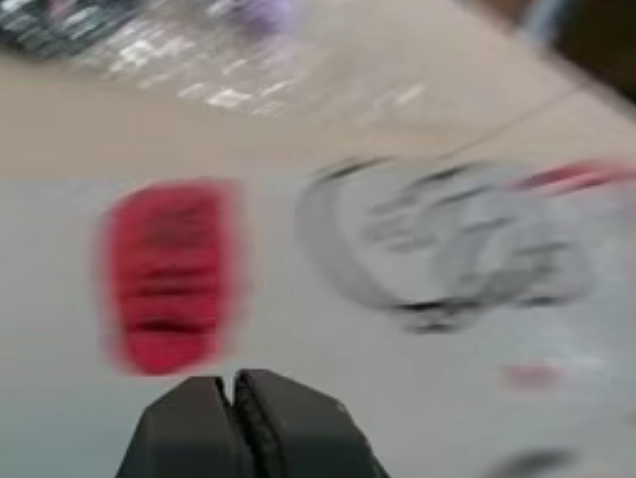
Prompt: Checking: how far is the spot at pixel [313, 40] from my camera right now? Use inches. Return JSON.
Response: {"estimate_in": 19.1}

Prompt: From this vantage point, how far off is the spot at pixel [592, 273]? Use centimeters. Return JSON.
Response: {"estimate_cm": 14.8}

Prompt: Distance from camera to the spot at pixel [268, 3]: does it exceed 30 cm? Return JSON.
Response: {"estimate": true}

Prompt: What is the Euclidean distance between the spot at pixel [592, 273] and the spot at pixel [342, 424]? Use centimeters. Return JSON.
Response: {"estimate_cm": 7.6}

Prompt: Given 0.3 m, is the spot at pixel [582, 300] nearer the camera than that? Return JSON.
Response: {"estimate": true}

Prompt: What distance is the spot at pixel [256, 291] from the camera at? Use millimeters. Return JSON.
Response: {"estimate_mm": 148}

